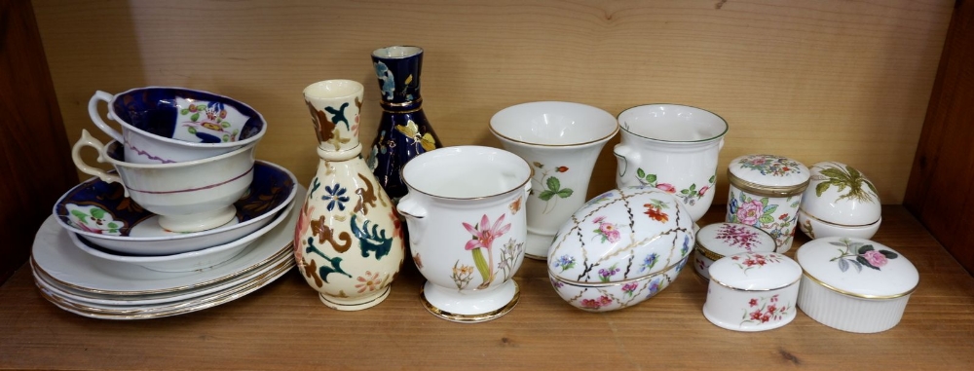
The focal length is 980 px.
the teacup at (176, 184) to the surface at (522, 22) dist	10 inches.
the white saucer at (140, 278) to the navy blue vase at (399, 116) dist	8 inches.
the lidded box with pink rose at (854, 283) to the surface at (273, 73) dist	17 inches.
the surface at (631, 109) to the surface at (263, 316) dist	12 inches.
